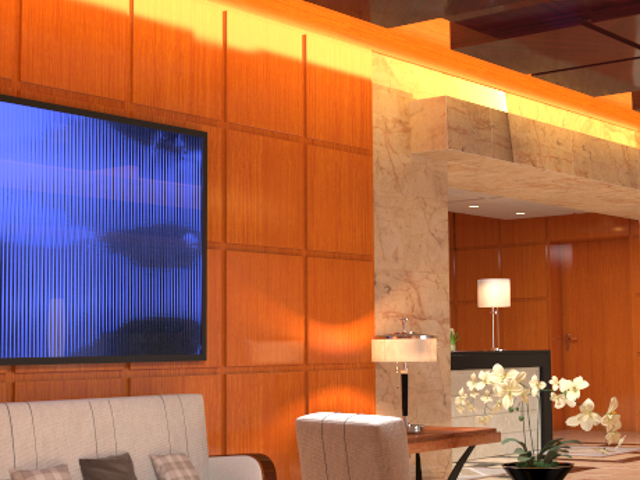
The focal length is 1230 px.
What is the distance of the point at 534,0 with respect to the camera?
774 cm

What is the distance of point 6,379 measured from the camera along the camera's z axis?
680cm

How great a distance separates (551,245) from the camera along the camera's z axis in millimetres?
17484

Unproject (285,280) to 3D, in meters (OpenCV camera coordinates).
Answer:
(-0.23, 0.28, 8.52)

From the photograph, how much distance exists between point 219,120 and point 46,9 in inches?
56.7

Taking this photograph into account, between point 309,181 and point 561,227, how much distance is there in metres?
9.20

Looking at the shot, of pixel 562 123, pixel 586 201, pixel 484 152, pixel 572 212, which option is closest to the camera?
pixel 484 152

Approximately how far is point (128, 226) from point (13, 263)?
84 centimetres

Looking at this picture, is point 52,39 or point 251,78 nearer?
point 52,39

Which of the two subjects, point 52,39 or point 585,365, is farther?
point 585,365

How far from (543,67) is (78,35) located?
3.61m

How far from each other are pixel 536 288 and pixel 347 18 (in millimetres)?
9033

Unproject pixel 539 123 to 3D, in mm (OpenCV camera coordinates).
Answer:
(1925, -1028, 10710)

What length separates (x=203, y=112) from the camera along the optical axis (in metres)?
8.03

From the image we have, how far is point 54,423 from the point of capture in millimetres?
6656

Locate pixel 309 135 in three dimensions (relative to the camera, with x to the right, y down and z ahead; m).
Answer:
(-0.07, -0.74, 8.81)

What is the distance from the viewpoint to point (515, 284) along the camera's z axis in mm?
17732

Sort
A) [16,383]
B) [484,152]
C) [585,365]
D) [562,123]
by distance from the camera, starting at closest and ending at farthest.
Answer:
1. [16,383]
2. [484,152]
3. [562,123]
4. [585,365]

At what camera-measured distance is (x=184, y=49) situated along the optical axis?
7.92 m

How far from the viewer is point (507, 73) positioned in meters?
11.0

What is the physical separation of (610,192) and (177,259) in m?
6.05

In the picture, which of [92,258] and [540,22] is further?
[540,22]

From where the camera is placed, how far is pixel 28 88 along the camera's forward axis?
23.1 ft
